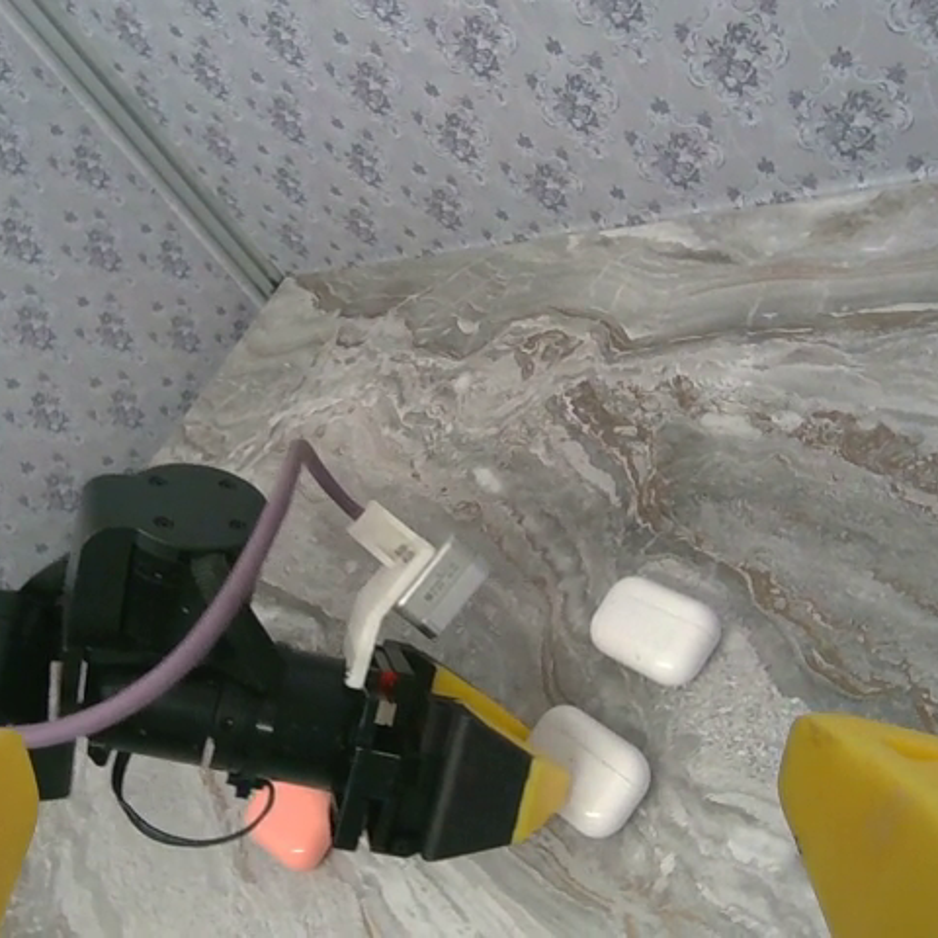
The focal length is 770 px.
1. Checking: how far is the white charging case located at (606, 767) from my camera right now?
33.9 centimeters
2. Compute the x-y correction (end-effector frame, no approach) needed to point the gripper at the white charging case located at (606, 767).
right by 9.2 centimeters; down by 19.3 centimeters
